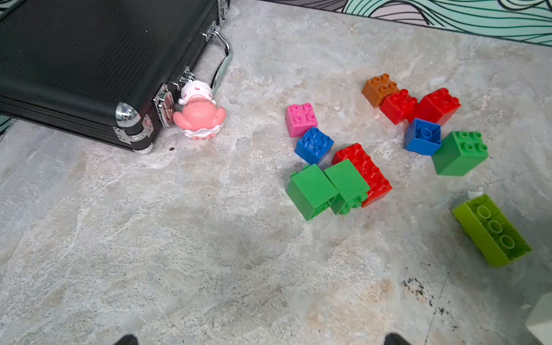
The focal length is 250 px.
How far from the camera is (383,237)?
27.1 cm

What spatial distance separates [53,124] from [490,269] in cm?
49.1

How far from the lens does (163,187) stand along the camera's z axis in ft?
0.893

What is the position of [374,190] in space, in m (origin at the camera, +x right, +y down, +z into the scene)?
(0.103, 0.019, 0.273)

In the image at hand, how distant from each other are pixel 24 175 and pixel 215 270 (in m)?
0.235

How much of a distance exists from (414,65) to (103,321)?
0.508 meters

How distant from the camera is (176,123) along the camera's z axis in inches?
11.50

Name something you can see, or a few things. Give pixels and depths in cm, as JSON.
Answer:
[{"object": "lime brick", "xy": [492, 230], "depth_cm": 26.5}, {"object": "shut black case", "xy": [79, 44], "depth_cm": 27.9}]

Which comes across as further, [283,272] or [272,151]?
[272,151]

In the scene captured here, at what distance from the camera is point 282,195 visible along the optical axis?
0.928 feet

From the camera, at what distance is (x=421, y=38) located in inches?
18.28

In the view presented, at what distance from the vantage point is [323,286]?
0.781 ft

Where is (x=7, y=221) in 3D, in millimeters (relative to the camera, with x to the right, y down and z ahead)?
(-271, 46, 236)

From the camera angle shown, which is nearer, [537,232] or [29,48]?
[29,48]

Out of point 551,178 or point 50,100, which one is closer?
point 50,100

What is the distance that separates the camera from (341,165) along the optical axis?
10.72 inches

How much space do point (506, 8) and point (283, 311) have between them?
2.009 ft

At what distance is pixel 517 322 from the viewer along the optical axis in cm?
24.2
